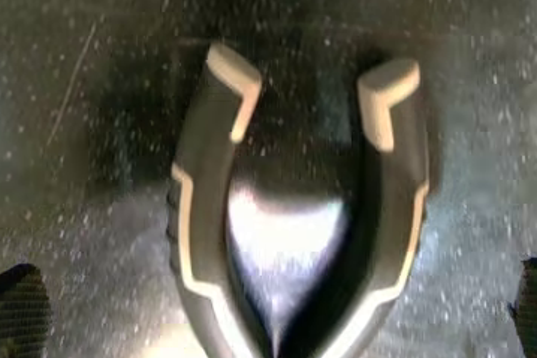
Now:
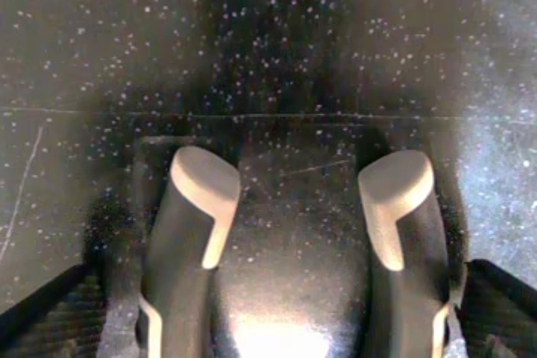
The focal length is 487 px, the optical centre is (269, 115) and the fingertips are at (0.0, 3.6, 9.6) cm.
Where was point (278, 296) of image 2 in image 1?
[284, 186]
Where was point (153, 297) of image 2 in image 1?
[186, 167]
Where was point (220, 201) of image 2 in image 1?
[248, 83]
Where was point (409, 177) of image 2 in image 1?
[401, 74]
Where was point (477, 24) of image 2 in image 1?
out of view
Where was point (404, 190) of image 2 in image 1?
[397, 83]
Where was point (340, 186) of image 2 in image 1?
[342, 90]
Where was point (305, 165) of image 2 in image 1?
[314, 70]
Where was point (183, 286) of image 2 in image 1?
[213, 155]
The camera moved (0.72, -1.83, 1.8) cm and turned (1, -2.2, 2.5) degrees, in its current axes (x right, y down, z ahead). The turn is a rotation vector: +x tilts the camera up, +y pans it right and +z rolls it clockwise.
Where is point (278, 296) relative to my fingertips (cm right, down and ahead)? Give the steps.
Match in image 1: (284, 186)
Lens distortion: small
With the camera's turn undone = (284, 186) rotated by (-1, 2.2, -2.5) degrees = (306, 194)
Shift in y = 194 - 296 = -102 px
Pixels from centre = 194 - 115 = 79 px
Depth = (focal length * move down - pixels from centre * move ahead) / shift = (487 * (-1.83) - 79 * 1.8) / (-102) = (-891.21 - 142.2) / (-102) = -1033.41 / (-102) = 10.1 cm
Right of the camera = (x - centre x) * depth / focal length = (278 - 269) * 10.1 / 487 = 0.2 cm
Down from the camera = (y - centre y) * depth / focal length = (296 - 115) * 10.1 / 487 = 3.8 cm
Offset = (right, down, depth) - fingertips = (0.2, 3.8, 10.1) - (0.0, 3.6, 9.6) = (0.2, 0.2, 0.5) cm
Between the fingers? yes
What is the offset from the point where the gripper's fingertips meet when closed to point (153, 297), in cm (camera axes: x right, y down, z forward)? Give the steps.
Match in image 1: (186, 167)
Lens distortion: small
With the camera's turn undone = (186, 167) rotated by (-1, 2.2, -2.5) degrees = (207, 178)
Shift in y = 178 - 297 = -119 px
Pixels from centre = 178 - 115 = 63 px
Depth = (focal length * move down - pixels from centre * move ahead) / shift = (487 * (-1.83) - 63 * 1.8) / (-119) = (-891.21 - 113.4) / (-119) = -1004.61 / (-119) = 8.4 cm
Right of the camera = (x - centre x) * depth / focal length = (153 - 269) * 8.4 / 487 = -2.0 cm
Down from the camera = (y - centre y) * depth / focal length = (297 - 115) * 8.4 / 487 = 3.1 cm
Offset = (right, down, depth) - fingertips = (-2.0, 3.1, 8.4) - (0.0, 3.6, 9.6) = (-2.0, -0.5, -1.2) cm
Between the fingers? yes
